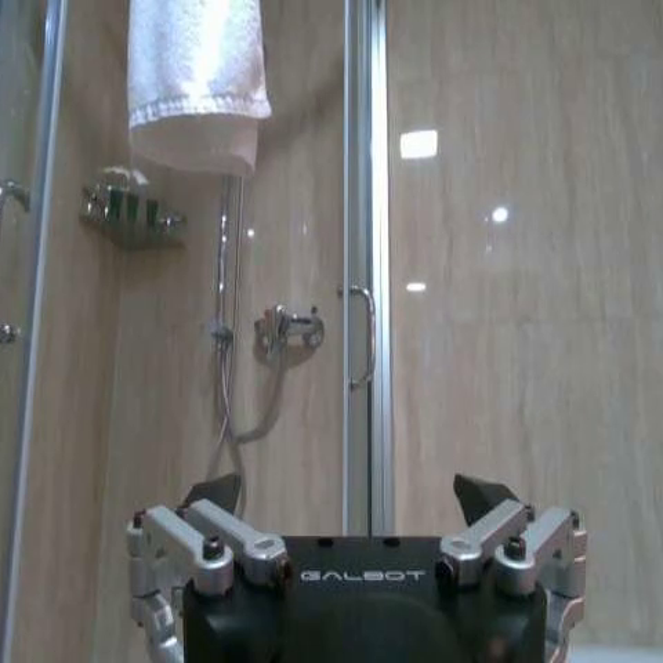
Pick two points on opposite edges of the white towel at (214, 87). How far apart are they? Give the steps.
Physical size ≈ 16.2 cm
Edge pixels: (129, 87), (265, 87)
Apparent size = 265 - 129 = 136 px
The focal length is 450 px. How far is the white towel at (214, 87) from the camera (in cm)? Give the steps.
Distance = focal length * physical size / apparent size = 450 * 16.2 / 136 = 53.6 cm
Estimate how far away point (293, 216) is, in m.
1.404
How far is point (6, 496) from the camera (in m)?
0.537
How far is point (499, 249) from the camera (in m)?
1.242
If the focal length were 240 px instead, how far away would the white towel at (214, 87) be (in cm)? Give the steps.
Distance = focal length * physical size / apparent size = 240 * 16.2 / 136 = 28.6 cm
